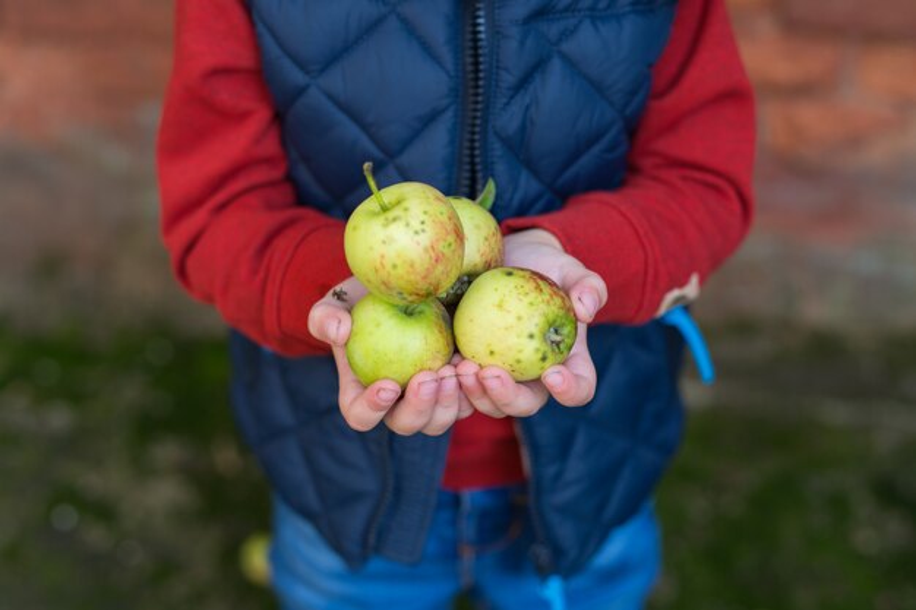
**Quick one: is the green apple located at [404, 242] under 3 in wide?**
yes

